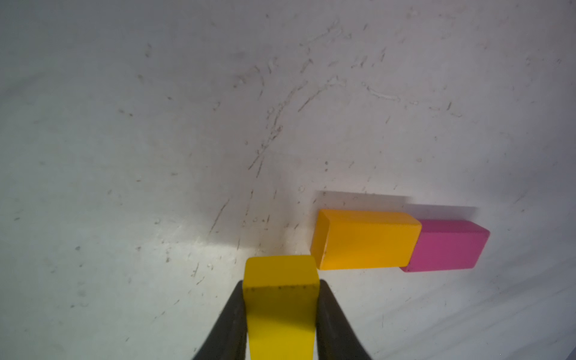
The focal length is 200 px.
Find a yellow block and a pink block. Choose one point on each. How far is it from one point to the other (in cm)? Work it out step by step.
Yellow block: pixel (358, 239), depth: about 11.0 cm
Pink block: pixel (451, 243), depth: about 12.8 cm
Difference across the image: about 6.6 cm
Depth difference = 12.8 - 11.0 = 1.8 cm
Distance = sqrt(difference across the image^2 + depth difference^2) = sqrt(6.6^2 + 1.8^2) = 6.8 cm
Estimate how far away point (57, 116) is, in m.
0.077
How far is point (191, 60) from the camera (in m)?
0.081
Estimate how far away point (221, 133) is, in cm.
9.2
